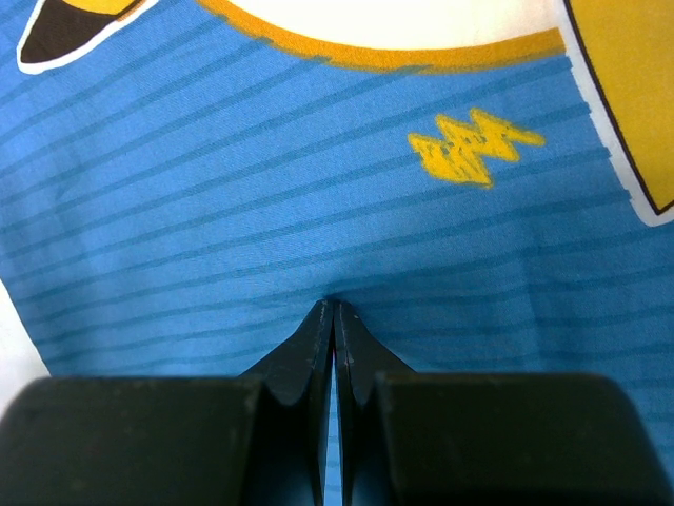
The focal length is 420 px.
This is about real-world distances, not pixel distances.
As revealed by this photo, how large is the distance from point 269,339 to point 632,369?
0.12 metres

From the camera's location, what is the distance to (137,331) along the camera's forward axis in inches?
7.52

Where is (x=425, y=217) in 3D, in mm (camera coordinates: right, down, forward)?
(27, -10, 123)

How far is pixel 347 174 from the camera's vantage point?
0.421 feet

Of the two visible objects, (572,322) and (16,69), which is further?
(16,69)

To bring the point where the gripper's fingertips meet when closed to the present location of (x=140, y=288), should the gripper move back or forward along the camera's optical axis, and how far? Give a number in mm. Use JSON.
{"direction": "forward", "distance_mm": 31}

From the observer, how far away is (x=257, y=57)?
0.413 feet

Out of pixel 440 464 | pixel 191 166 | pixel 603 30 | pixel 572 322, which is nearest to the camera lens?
pixel 440 464

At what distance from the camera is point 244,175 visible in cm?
14.2

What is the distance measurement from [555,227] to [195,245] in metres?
0.12

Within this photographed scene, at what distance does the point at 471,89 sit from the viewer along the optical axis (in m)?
0.11

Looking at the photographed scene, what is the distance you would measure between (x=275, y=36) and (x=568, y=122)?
8.4cm

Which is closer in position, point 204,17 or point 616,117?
point 616,117

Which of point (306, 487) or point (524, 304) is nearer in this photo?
point (306, 487)

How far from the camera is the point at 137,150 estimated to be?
0.15 m

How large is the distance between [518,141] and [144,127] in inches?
4.94

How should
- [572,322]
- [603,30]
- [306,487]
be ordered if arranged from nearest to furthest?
[306,487] < [603,30] < [572,322]

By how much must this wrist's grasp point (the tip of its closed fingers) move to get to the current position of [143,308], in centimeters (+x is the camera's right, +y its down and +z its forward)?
(-8.5, 0.5, 3.5)

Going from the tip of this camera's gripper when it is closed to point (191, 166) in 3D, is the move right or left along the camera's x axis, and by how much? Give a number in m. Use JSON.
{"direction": "left", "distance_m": 0.051}

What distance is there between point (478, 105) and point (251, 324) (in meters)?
0.11

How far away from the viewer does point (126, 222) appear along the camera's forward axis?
0.17 meters

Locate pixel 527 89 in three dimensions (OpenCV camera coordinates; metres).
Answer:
(0.048, -0.040, 0.103)

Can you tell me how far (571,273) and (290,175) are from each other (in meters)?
0.09

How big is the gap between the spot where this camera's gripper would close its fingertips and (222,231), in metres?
0.05

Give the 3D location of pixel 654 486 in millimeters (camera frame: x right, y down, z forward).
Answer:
(22, 16, 29)

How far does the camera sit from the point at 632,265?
0.352 ft

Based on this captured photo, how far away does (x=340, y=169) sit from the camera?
12.8 centimetres
